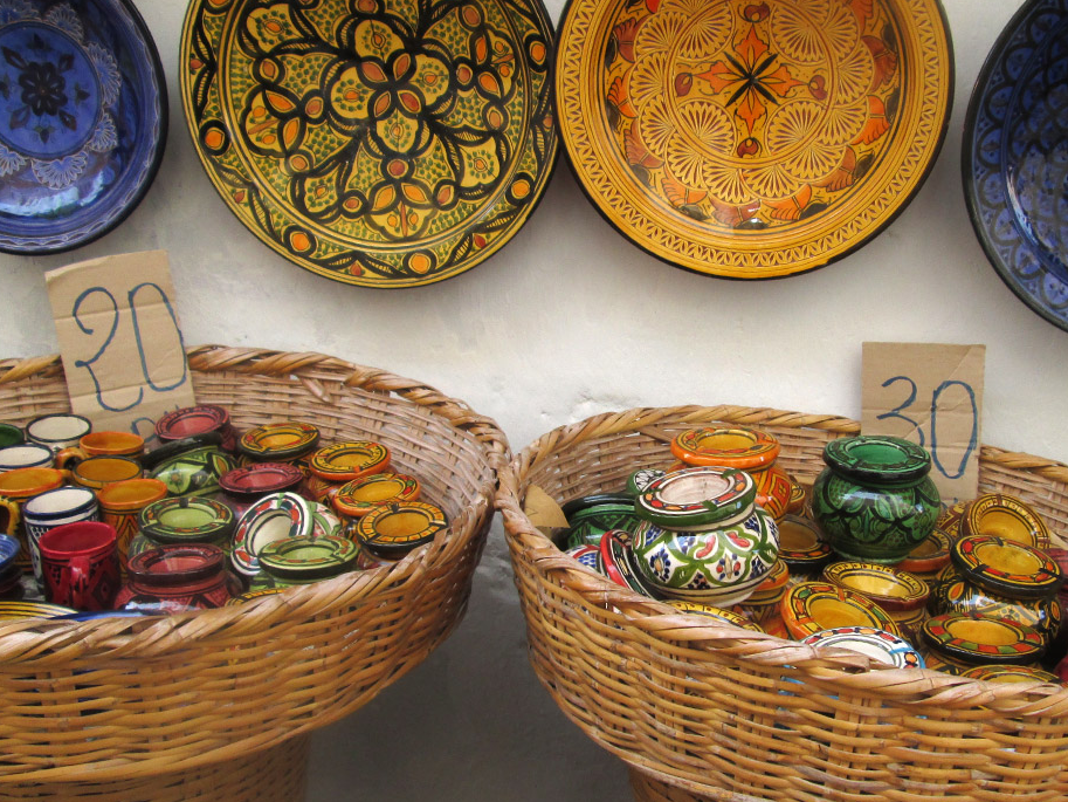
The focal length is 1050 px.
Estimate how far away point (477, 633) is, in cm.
109.3
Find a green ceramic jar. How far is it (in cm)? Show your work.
Position in the image: (875, 498)
Edge pixels: (867, 436), (883, 562)
Size in pixels = sqrt((883 - 867)^2 + (562 - 436)^2) = 127 px
Physical size: about 9.2 cm
Distance = focal length * physical size / size in pixels = 1050 * 9.2 / 127 = 76.1 cm
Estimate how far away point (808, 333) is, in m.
0.955
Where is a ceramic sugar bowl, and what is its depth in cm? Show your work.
Position in the image: (703, 536)
Edge pixels: (636, 498), (769, 573)
Size in pixels = sqrt((769 - 636)^2 + (573 - 498)^2) = 153 px
Physical size: about 9.9 cm
Distance = focal length * physical size / size in pixels = 1050 * 9.9 / 153 = 67.9 cm
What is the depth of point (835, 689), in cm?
56.5
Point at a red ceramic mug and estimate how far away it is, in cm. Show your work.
Position in the image: (81, 566)
Edge pixels: (68, 523), (95, 610)
Size in pixels = sqrt((95 - 68)^2 + (610 - 523)^2) = 91 px
Physical size: about 6.4 cm
Distance = focal length * physical size / size in pixels = 1050 * 6.4 / 91 = 73.8 cm
